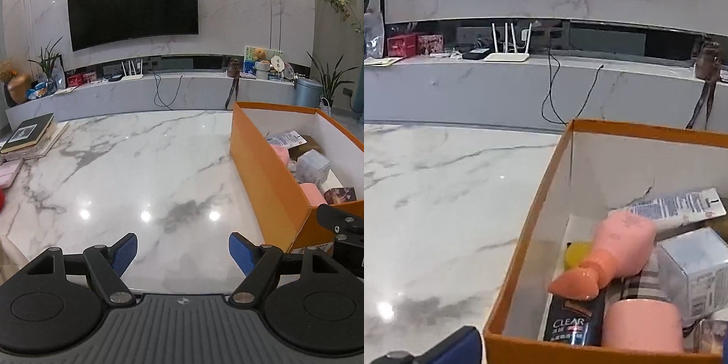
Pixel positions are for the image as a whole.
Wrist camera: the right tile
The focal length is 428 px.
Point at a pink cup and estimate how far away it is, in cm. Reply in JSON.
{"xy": [641, 326], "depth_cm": 25.9}
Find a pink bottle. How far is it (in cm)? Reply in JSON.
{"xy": [620, 248], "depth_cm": 32.3}
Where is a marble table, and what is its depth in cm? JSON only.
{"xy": [382, 213], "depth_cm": 45.3}
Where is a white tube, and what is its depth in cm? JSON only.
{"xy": [678, 205], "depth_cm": 41.1}
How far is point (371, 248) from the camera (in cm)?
39.7
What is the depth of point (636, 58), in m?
1.906
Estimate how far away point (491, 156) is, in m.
0.604
